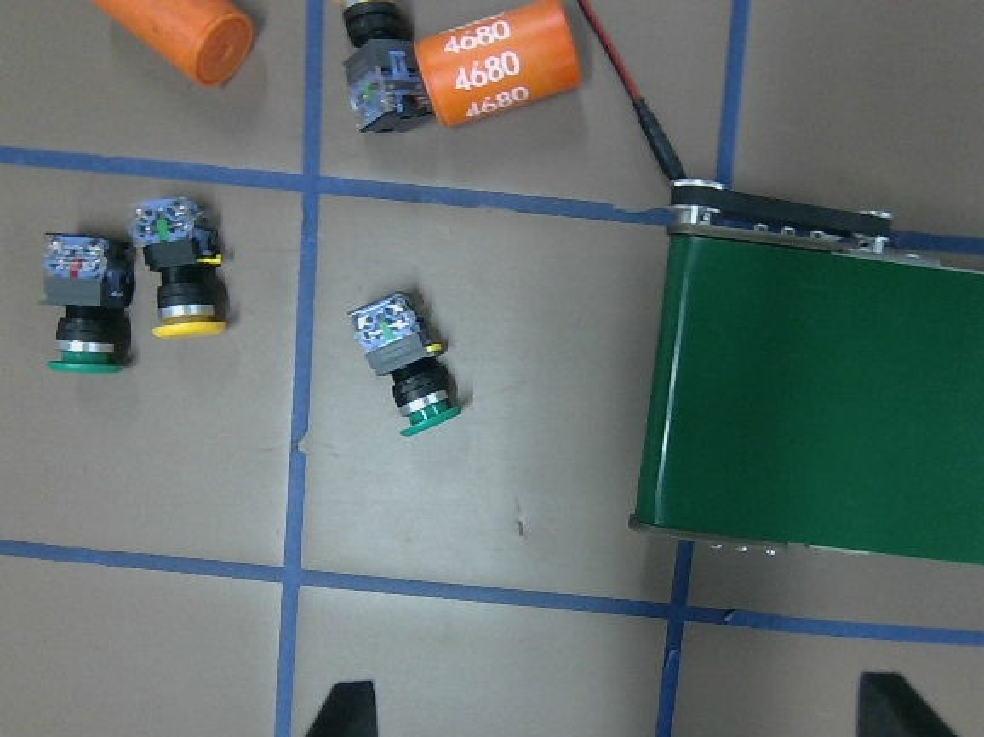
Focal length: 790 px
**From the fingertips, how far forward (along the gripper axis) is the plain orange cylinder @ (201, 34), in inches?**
10.7 inches

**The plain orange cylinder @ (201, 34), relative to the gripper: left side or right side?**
left

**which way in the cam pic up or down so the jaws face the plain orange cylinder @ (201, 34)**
up

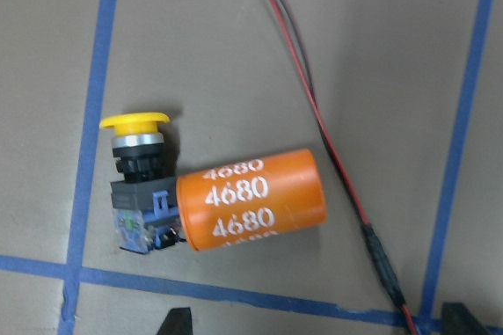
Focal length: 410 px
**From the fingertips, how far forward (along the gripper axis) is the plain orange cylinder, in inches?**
2.7 inches

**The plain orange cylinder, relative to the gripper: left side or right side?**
left

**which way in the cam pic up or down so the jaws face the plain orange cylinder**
up

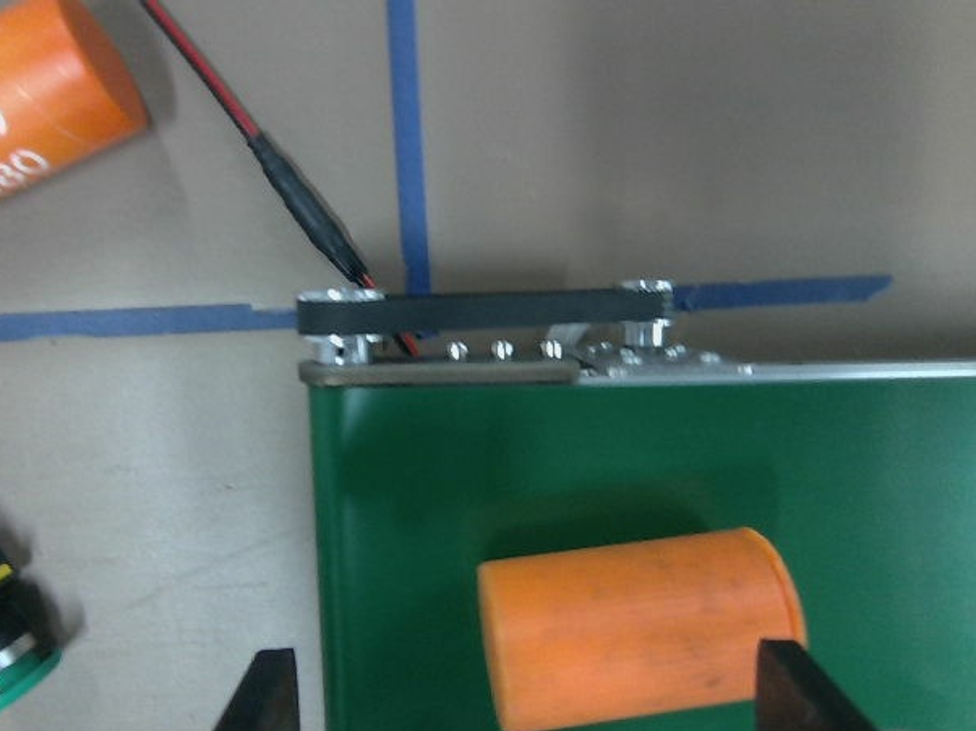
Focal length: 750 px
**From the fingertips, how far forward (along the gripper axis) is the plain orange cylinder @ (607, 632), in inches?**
1.8 inches

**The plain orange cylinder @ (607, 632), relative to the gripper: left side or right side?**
right

